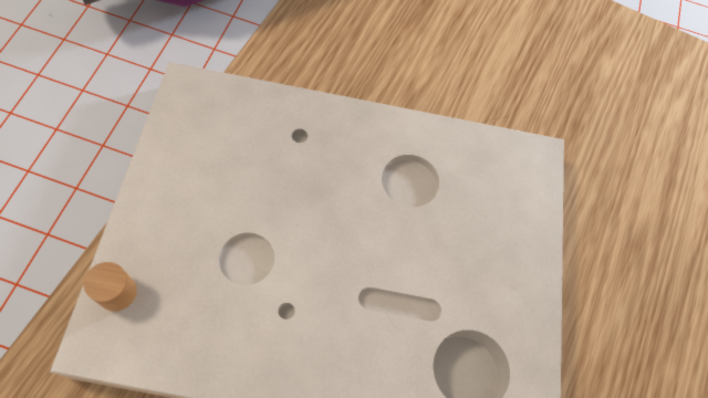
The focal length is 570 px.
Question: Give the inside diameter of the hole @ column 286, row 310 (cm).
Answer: 0.7cm

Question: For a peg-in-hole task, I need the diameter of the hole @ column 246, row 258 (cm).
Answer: 2.4cm

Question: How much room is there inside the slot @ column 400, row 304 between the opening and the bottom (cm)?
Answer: 0.4cm

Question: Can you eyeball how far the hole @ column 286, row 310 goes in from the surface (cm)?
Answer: 0.5cm

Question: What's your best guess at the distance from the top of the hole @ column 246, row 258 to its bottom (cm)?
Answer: 0.4cm

